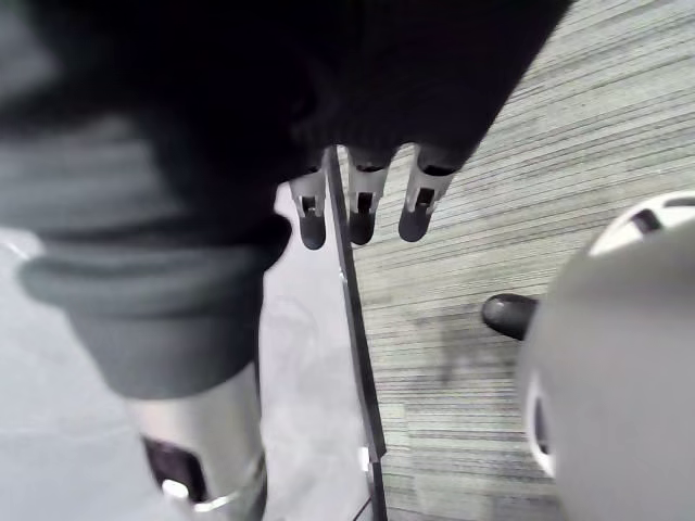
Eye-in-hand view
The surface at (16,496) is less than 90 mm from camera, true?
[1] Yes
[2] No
2
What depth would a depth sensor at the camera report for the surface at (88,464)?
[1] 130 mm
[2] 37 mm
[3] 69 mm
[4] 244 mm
4
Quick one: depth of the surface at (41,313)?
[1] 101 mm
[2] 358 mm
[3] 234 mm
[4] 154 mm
3
